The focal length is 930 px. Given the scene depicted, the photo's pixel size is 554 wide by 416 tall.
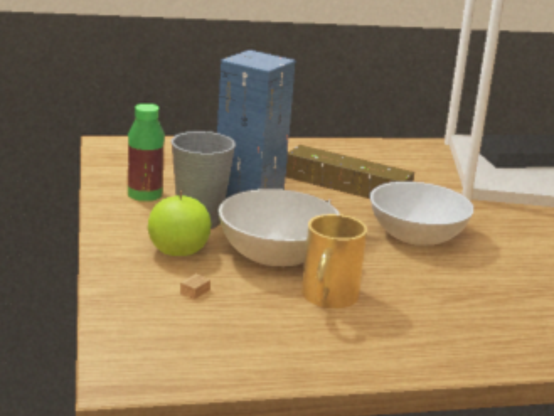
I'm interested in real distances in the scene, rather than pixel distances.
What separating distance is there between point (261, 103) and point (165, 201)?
0.178 metres

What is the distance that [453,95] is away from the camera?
155.8 centimetres

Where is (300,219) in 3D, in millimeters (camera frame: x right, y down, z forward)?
(31, 15, 1209)

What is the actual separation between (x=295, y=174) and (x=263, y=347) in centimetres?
46.2

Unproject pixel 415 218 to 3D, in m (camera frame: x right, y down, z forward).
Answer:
(0.190, 0.014, 1.283)

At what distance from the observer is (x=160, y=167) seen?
1280 mm

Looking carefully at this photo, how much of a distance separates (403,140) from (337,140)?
4.63 inches

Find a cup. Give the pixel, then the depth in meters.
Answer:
[202, 169], 1.171 meters

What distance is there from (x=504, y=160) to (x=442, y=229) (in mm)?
330

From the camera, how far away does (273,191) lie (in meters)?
1.212

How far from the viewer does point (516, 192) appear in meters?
1.370

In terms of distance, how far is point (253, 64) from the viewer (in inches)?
46.63

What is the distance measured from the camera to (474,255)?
1.207 metres

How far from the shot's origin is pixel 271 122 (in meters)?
1.208

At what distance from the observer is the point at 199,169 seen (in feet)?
3.842

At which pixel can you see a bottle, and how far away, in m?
(145, 155), 1.259 m
